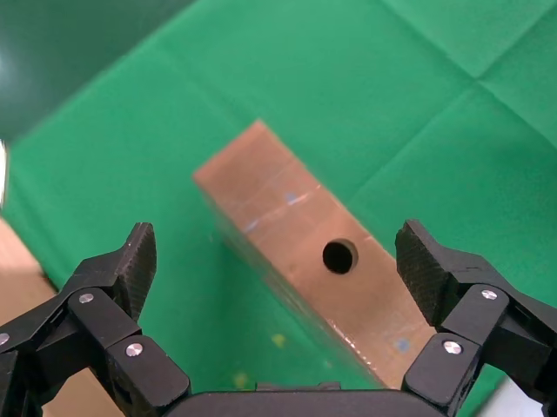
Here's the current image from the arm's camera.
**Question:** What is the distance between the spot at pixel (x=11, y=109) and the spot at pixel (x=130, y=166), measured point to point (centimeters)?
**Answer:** 14.6 centimeters

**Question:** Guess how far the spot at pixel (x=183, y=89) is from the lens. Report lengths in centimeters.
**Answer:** 43.2 centimeters

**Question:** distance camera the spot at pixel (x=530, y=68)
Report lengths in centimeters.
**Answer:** 50.8 centimeters

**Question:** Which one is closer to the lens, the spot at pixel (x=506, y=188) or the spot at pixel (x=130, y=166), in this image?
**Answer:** the spot at pixel (x=130, y=166)

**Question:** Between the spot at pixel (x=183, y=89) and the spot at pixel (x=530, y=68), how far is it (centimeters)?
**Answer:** 44.1 centimeters

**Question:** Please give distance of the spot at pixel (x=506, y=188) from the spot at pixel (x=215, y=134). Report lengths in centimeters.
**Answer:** 35.8 centimeters

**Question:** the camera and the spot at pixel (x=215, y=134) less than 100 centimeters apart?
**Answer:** yep

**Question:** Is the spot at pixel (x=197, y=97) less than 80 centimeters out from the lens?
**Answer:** yep

